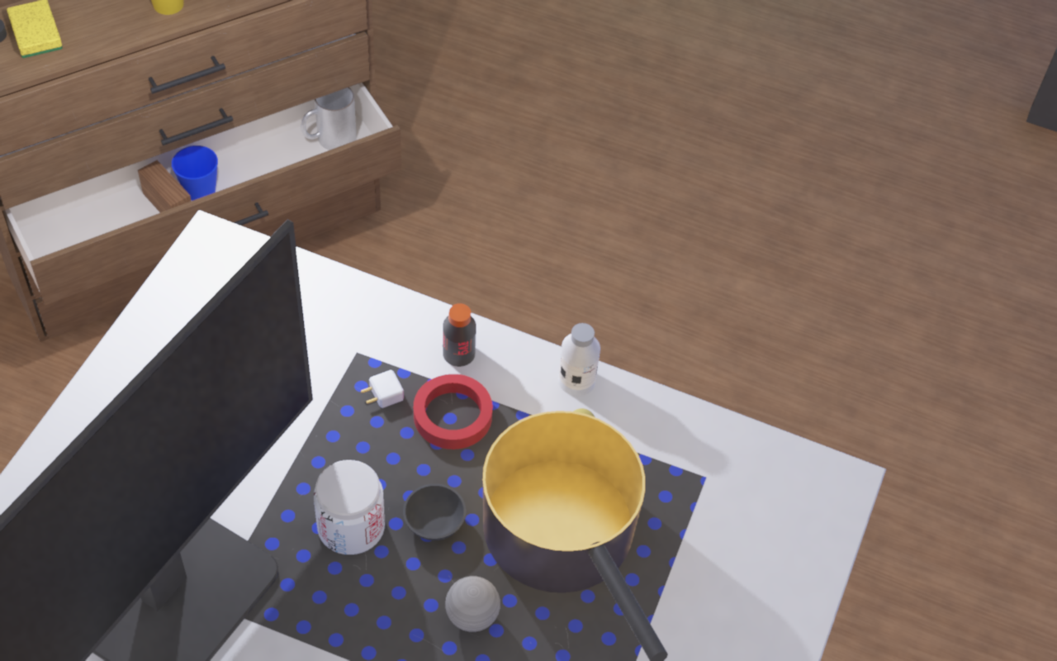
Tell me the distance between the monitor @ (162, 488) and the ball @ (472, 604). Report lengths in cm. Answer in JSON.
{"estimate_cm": 40}
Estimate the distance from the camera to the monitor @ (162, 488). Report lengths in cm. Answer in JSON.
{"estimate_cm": 173}
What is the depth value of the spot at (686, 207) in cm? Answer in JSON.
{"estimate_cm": 347}
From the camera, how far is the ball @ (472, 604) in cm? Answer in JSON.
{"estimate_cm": 187}
